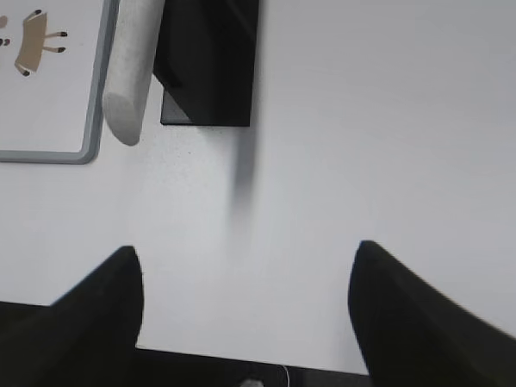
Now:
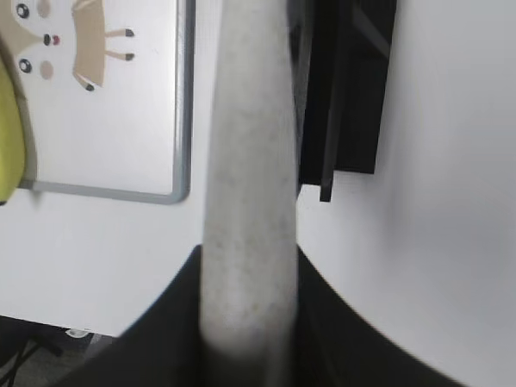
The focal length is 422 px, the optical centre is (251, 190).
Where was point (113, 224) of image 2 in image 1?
[25, 188]
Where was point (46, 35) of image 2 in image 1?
[0, 39]
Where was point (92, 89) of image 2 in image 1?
[28, 74]
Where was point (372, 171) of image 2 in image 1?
[248, 126]
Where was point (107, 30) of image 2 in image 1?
[47, 33]
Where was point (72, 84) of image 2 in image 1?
[13, 72]
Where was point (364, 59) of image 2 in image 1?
[236, 43]
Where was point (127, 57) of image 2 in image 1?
[59, 50]
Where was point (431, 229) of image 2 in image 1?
[297, 171]
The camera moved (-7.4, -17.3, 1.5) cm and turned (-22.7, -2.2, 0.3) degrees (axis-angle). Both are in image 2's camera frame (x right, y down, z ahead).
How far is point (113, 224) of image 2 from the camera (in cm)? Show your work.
In image 1: (25, 188)
Lens distortion: small
Corrected for the turn = (25, 188) rotated by (22.7, 2.2, -0.3) degrees = (27, 14)
Parallax in y = 14 − 224 = -210 px
Pixels from centre = 14 − 190 = -176 px
Depth = (focal length × move down − pixels from centre × move ahead) ÷ parallax = (422 × (-17.3) − (-176) × 1.5) ÷ (-210) = (-7300.6 − (-264)) ÷ (-210) = -7036.6 ÷ (-210) = 33.5 cm
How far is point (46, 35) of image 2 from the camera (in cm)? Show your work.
In image 1: (0, 39)
Lens distortion: small
Corrected for the turn = (0, 39) rotated by (22.7, 2.2, -0.3) degrees = (-43, -185)
Parallax in y = -185 − 35 = -220 px
Pixels from centre = -185 − 190 = -375 px
Depth = (focal length × move down − pixels from centre × move ahead) ÷ parallax = (422 × (-17.3) − (-375) × 1.5) ÷ (-220) = (-7300.6 − (-562.5)) ÷ (-220) = -6738.1 ÷ (-220) = 30.6 cm
